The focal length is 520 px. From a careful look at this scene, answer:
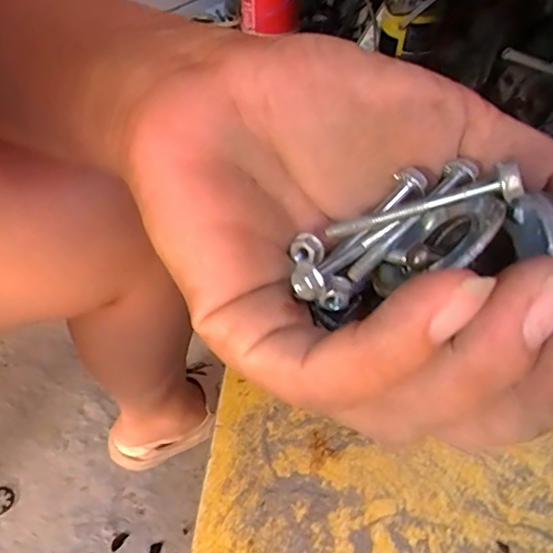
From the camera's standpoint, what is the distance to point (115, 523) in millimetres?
580

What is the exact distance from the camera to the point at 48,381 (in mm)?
700

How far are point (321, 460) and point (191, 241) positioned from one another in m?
0.100

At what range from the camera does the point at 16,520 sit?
0.583 metres

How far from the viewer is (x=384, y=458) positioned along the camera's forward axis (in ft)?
0.601

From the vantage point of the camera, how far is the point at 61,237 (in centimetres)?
26.2

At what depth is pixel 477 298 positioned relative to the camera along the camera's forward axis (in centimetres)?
8.4

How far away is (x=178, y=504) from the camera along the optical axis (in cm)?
59.5

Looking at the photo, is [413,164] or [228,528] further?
[228,528]

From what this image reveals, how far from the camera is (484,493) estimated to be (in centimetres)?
17.4

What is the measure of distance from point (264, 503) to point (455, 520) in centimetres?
6.3

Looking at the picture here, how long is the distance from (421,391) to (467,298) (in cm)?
2.5

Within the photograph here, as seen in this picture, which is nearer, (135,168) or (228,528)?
(135,168)

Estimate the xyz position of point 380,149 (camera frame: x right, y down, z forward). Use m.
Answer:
(0.025, -0.031, 0.127)

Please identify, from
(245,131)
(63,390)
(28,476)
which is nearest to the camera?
(245,131)

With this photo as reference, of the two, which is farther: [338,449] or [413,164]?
[338,449]

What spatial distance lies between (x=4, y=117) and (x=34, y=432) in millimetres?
531

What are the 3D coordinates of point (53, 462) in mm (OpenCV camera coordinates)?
(-268, 224, 627)

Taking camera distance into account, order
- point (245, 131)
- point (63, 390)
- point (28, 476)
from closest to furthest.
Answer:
point (245, 131)
point (28, 476)
point (63, 390)

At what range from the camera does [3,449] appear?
2.086 feet

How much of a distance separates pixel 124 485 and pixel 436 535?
52.4 cm

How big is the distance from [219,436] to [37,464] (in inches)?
21.07

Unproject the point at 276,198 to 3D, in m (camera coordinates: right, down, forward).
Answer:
(0.000, -0.020, 0.132)
